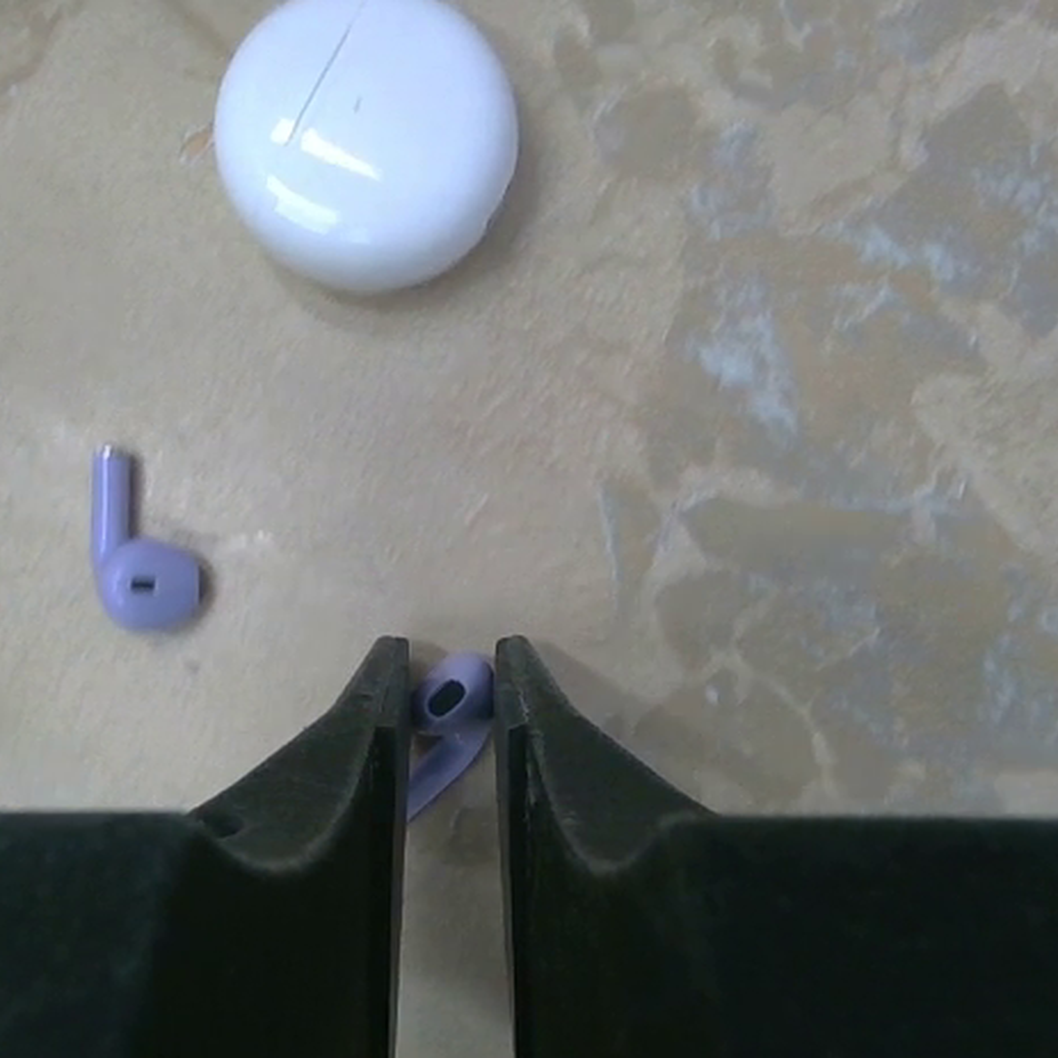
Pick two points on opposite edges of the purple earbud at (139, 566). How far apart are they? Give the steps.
True span ≈ 2.7 cm
Edge pixels: (92, 493), (177, 625)
Span in the image = √((177 − 92)² + (625 − 493)²) = 157 px
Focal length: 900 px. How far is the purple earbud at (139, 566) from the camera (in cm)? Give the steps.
Depth = focal length × true span ÷ span in the image = 900 × 2.7 ÷ 157 = 15.5 cm
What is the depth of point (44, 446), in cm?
15.8
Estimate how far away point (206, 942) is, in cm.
4.3
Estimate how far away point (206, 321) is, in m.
0.158
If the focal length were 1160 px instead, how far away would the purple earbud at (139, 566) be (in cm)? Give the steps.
Depth = focal length × true span ÷ span in the image = 1160 × 2.7 ÷ 157 = 19.9 cm
